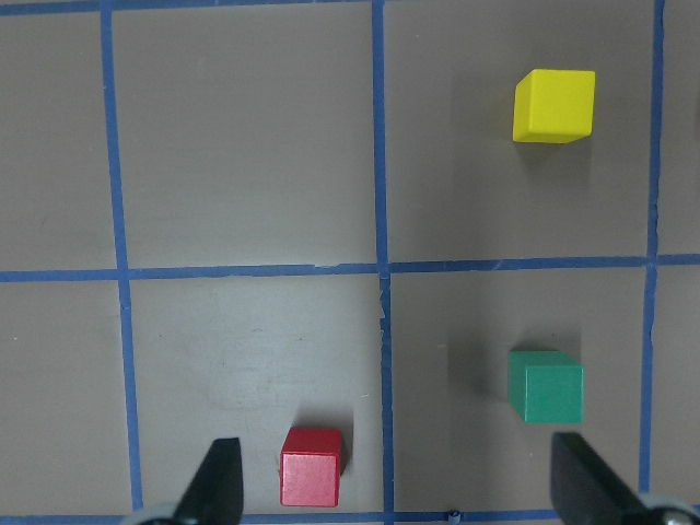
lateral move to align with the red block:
5.0 cm to the left
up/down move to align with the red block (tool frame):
15.0 cm down
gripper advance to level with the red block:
26.4 cm
